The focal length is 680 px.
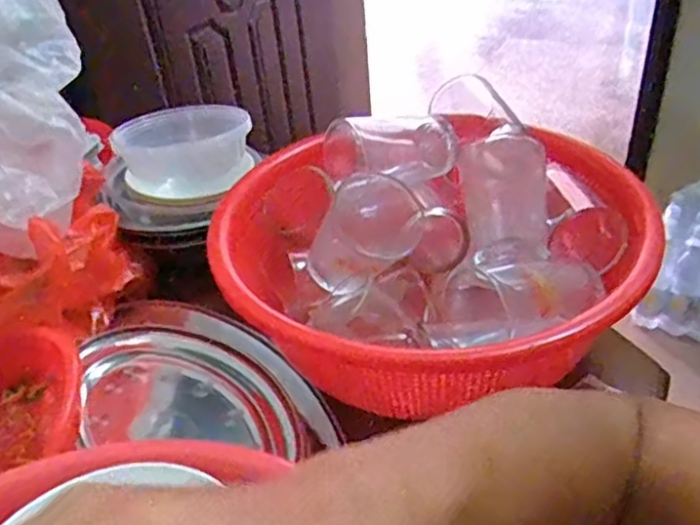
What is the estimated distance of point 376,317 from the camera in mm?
461

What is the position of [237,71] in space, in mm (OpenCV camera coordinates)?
(-243, -413, 1479)

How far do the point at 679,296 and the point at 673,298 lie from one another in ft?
0.053

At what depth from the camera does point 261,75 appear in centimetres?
151.2

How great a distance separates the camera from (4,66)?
0.505 m

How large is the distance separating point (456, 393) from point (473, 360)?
0.089 feet

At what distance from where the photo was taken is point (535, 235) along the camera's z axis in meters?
0.487

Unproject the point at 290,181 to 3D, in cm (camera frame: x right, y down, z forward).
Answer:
(-4.5, -6.0, 51.0)

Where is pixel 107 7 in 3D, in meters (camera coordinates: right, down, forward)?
(-0.407, -0.429, 1.154)

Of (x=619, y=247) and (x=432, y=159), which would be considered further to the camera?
(x=432, y=159)

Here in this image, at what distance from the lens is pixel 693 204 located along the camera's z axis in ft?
5.290

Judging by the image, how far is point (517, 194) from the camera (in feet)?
1.587

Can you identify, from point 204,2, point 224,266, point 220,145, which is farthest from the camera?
point 204,2

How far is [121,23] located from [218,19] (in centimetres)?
30.8

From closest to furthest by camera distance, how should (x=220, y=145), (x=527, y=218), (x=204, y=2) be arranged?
1. (x=527, y=218)
2. (x=220, y=145)
3. (x=204, y=2)

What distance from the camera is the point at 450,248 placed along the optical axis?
46.6 cm

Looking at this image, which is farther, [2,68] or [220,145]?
[220,145]

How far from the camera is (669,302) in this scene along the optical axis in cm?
156.4

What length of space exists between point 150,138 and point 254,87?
3.212 feet

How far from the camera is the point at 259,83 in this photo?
5.008 ft

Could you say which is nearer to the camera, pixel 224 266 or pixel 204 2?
pixel 224 266

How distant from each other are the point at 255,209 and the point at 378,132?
0.414 ft

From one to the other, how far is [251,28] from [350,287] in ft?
3.736
